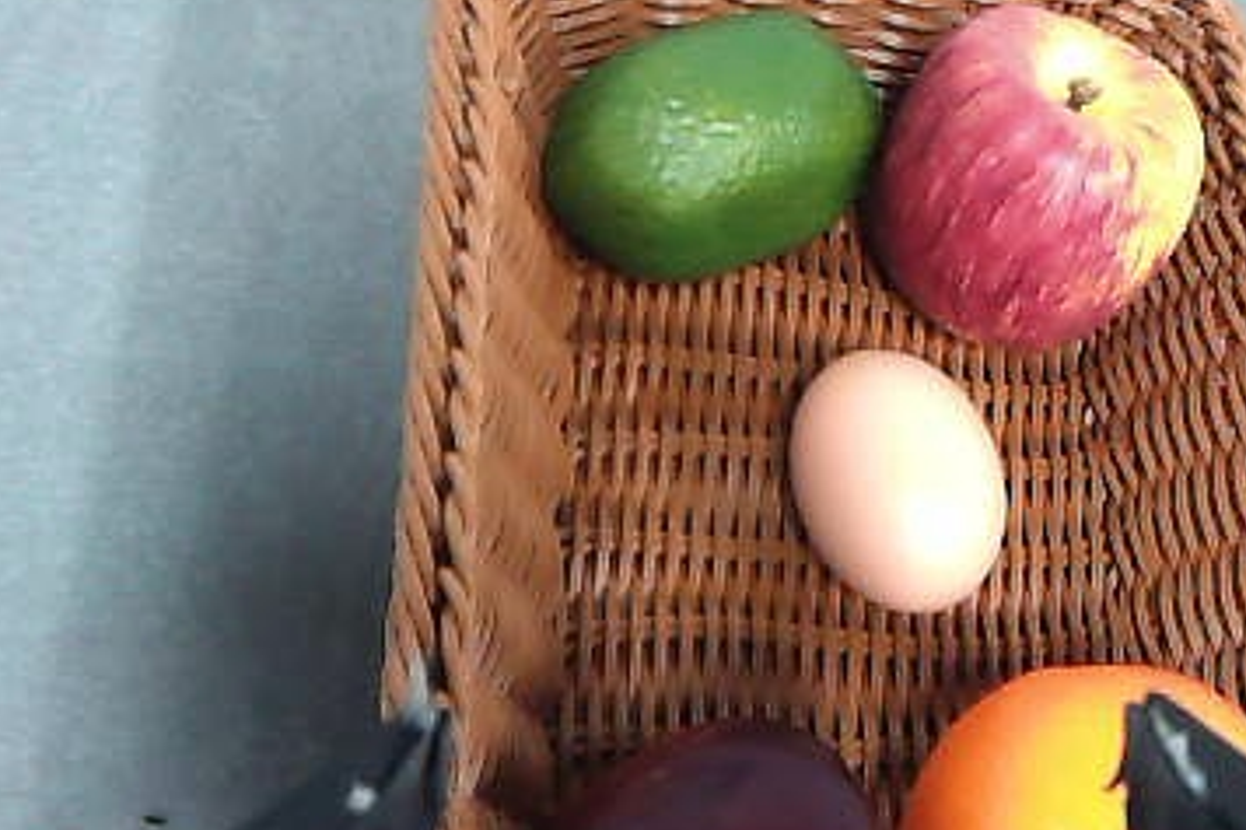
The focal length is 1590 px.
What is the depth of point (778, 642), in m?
0.335
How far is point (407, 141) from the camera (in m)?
0.387
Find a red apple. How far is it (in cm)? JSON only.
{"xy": [1048, 155], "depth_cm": 33.4}
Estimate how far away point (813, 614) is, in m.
0.341
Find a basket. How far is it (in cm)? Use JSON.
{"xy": [603, 579], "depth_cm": 33.2}
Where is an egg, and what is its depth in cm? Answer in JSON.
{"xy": [890, 453], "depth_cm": 32.5}
